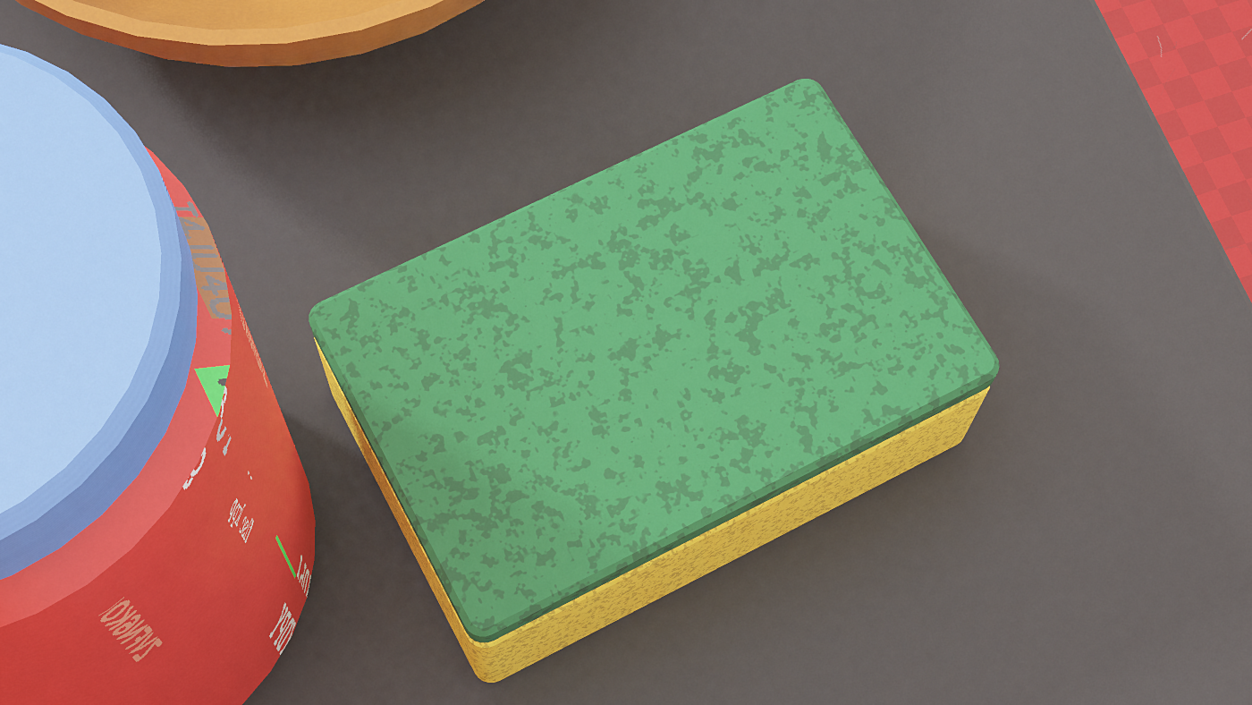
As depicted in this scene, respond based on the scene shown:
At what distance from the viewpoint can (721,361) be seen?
31.7 centimetres

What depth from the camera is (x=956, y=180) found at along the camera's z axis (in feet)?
1.209

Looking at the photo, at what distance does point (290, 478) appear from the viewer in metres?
0.305

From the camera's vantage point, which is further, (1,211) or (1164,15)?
(1164,15)

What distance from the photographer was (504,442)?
0.311m

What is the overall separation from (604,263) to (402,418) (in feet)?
0.137

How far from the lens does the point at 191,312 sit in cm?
24.3

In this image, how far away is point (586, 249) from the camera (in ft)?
1.064

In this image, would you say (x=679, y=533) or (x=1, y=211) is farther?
(x=679, y=533)

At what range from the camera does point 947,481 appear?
1.135ft

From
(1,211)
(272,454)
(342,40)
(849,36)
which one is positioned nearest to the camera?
(1,211)

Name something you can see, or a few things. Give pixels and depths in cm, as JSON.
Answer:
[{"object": "sponge", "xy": [650, 374], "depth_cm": 31.6}]

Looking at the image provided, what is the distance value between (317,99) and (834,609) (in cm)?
13.5

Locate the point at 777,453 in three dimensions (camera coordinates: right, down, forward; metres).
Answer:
(0.024, 0.016, 0.312)

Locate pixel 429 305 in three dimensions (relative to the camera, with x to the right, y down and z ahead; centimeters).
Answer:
(-3.2, -0.8, 32.0)

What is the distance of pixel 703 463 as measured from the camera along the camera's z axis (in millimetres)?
311

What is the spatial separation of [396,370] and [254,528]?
43mm

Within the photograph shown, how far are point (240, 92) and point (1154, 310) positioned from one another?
0.173m
